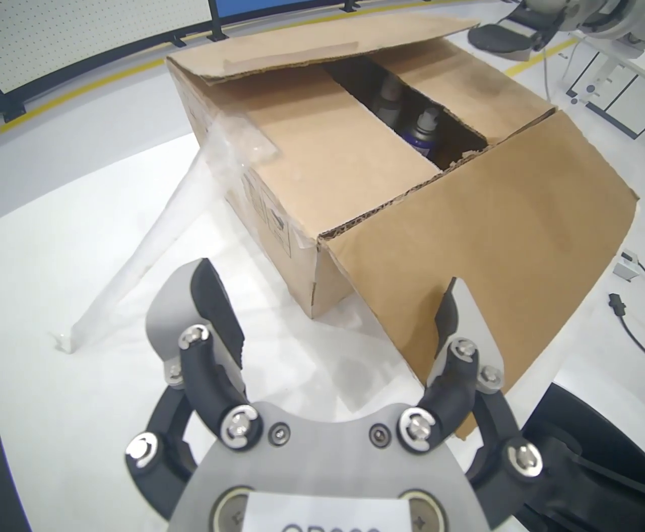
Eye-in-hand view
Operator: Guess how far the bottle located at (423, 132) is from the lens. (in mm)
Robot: Approximately 276 mm.
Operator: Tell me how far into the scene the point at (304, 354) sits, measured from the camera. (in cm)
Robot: Somewhere near 25.0 cm.
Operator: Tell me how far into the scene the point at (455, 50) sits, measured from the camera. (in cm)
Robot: Estimated at 27.0 cm.
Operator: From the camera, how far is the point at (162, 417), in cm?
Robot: Close to 7.3 cm.
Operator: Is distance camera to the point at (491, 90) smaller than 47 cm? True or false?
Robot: True
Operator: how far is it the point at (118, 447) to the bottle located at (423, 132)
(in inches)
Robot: About 17.5 in apart.
